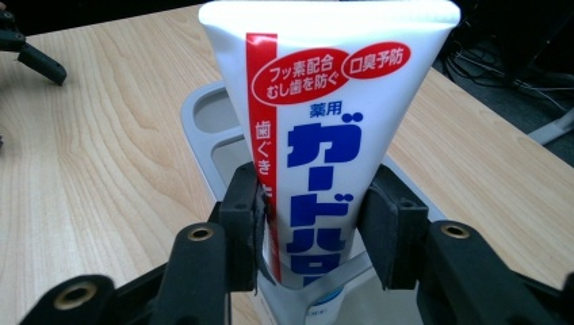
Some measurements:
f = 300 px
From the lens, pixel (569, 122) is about 1.31 metres away.
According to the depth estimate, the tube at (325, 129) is 0.07 metres from the camera.
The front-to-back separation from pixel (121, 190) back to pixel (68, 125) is 0.04 metres.
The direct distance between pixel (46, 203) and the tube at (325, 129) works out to 0.26 metres.
